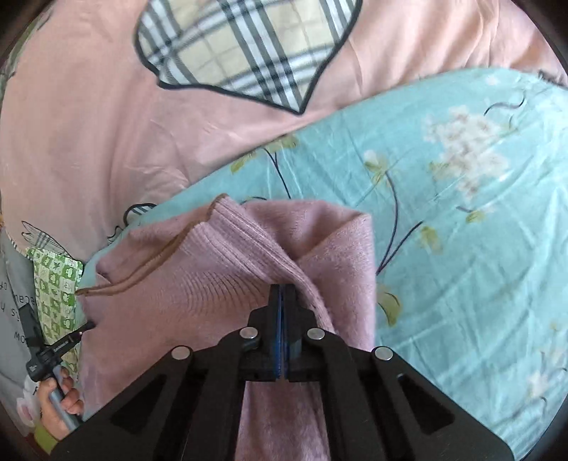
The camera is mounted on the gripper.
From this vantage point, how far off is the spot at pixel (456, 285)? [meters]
0.09 m
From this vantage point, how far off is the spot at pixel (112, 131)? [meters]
0.15 m
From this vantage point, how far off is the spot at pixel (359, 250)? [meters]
0.11 m
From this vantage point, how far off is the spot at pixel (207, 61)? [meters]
0.13 m
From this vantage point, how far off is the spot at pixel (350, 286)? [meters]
0.11 m
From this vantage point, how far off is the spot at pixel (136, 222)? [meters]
0.26 m
